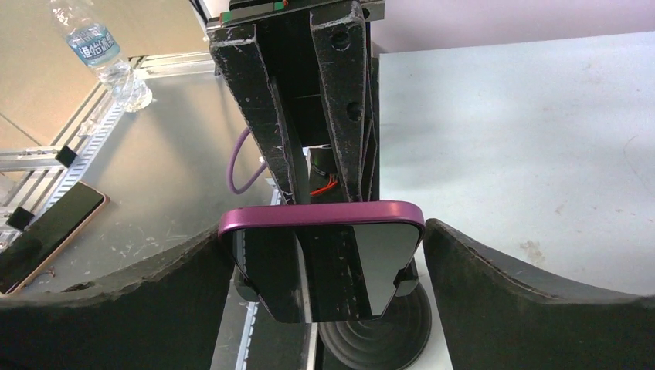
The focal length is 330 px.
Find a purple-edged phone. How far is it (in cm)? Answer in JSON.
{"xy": [321, 254], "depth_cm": 12.2}
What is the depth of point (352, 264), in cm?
12.9
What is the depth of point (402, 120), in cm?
50.5
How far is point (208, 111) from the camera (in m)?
0.591
